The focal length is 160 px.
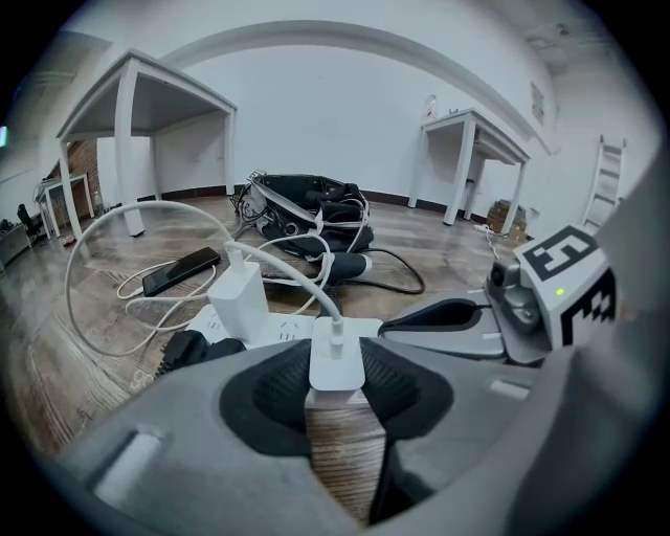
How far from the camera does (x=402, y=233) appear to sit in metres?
0.59

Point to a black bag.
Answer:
(309, 209)

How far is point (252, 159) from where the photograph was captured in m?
1.08

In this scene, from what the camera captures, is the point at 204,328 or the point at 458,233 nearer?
the point at 204,328

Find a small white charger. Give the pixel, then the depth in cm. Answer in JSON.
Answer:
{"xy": [337, 362], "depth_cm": 8.6}

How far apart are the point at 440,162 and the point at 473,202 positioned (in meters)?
0.63

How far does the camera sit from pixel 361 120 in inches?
38.77

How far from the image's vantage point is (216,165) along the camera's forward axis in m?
1.05

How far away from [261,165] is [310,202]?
1.07 meters

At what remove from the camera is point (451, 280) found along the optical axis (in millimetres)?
327

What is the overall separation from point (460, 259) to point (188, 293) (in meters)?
0.70

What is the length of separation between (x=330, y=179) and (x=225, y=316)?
637 mm

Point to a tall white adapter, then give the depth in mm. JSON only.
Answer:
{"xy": [243, 299], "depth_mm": 111}

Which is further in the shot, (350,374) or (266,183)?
(266,183)

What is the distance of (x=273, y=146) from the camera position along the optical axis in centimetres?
104.5

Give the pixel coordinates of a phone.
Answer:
[183,270]

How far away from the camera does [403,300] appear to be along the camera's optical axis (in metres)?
0.25

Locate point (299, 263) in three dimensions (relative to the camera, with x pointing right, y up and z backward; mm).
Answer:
(-73, 3, -330)

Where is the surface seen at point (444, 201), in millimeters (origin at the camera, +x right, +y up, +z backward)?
(1126, 650, -1367)

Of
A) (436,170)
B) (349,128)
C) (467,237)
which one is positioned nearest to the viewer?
(467,237)

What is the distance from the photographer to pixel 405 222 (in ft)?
2.53
